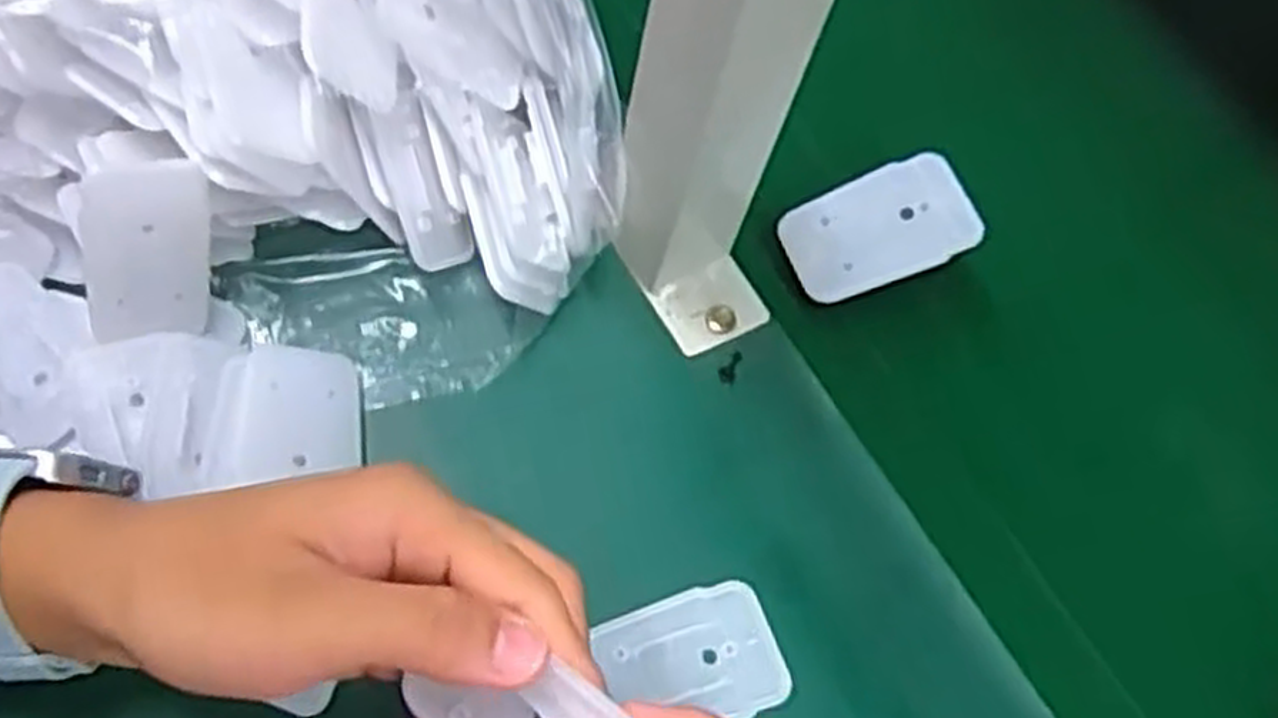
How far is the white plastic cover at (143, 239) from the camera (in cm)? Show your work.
Edge pixels: (135, 159), (135, 339)
True size ≈ 6.5 cm
Size in pixels = 339 - 159 = 180 px
Focal length ≈ 1090 px
Depth = focal length · true size / size in pixels = 1090 · 6.5 / 180 = 39.4 cm
